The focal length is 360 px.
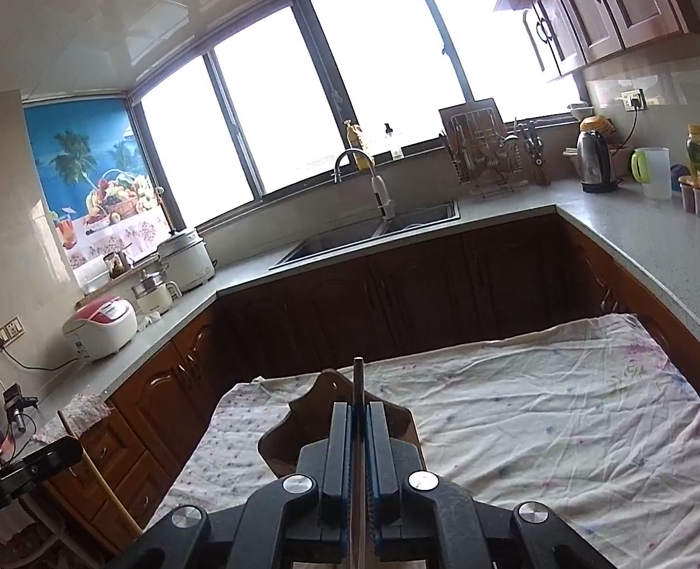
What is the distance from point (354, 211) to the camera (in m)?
1.863

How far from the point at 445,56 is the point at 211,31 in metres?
1.409

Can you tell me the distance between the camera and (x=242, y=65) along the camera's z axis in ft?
6.083

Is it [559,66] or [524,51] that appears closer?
[559,66]

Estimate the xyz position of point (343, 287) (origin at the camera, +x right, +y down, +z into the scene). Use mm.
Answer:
(-26, 12, 1400)

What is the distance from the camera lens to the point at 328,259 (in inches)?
53.61

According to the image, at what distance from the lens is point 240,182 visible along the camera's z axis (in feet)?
7.037

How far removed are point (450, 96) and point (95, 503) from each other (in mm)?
2291

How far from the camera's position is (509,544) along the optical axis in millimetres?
56

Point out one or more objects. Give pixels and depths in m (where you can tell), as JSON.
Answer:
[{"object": "thin metal chopstick", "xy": [358, 532]}, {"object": "kettle", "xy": [595, 161], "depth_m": 1.008}, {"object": "dish rack", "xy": [487, 152], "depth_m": 1.403}, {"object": "cloth-covered table", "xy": [580, 433], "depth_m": 0.341}]

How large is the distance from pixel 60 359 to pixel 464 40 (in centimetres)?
249.2

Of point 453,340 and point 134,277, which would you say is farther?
point 134,277

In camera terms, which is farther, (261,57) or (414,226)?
(261,57)

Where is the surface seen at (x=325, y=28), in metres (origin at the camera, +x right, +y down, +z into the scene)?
(-0.143, -1.465, 1.670)

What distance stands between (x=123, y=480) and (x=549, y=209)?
5.511ft

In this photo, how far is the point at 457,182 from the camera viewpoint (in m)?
1.648

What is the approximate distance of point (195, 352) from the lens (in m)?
1.359

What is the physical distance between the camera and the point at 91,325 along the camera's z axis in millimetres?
1130
